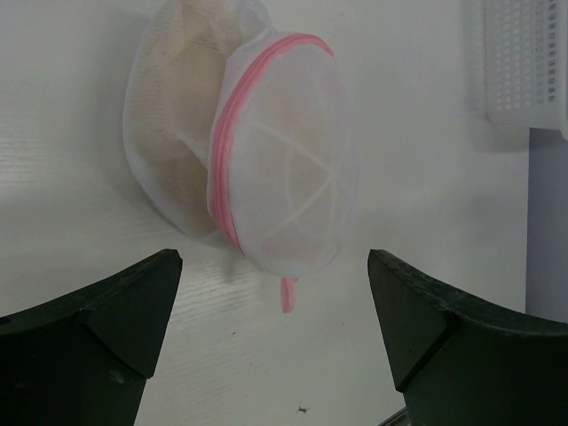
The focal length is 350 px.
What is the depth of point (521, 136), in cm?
58.3
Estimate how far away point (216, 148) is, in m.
0.175
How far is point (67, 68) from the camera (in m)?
0.207
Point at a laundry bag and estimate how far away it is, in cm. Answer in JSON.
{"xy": [235, 98], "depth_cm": 17.3}
